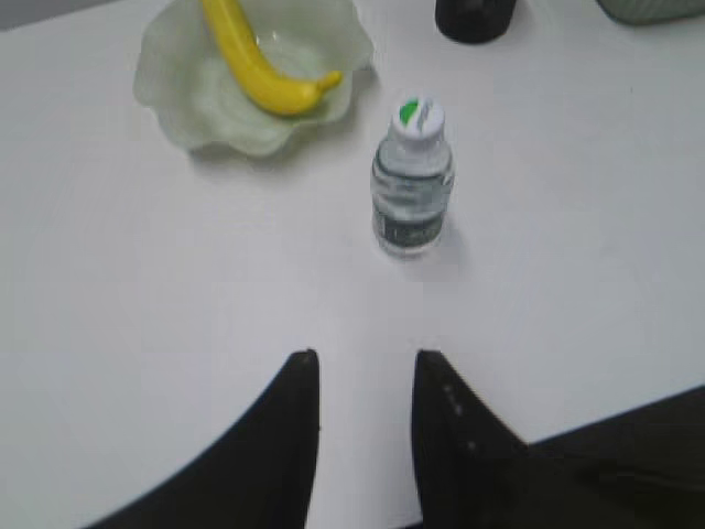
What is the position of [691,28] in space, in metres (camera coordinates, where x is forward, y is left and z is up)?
(0.544, -0.337, 0.215)

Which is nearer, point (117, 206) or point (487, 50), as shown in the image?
point (117, 206)

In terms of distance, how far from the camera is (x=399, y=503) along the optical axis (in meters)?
0.388

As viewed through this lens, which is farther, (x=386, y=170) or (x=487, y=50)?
(x=487, y=50)

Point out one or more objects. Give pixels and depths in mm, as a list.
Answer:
- bottle (411, 194): 358 mm

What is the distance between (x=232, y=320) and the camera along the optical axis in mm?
448

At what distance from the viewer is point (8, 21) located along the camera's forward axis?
1.920 ft

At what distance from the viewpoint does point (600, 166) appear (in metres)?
0.487

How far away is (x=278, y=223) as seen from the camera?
482 millimetres

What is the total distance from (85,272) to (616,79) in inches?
20.46

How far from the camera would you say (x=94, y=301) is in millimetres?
462

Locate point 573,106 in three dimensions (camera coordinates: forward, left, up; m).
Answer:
(0.515, -0.208, 0.130)

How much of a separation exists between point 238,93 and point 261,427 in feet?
1.630

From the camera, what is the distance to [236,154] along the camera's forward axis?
0.513m

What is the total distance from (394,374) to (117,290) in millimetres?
245

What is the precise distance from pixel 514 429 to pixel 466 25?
0.373 meters

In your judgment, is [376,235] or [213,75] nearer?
[376,235]

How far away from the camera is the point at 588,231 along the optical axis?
18.24 inches
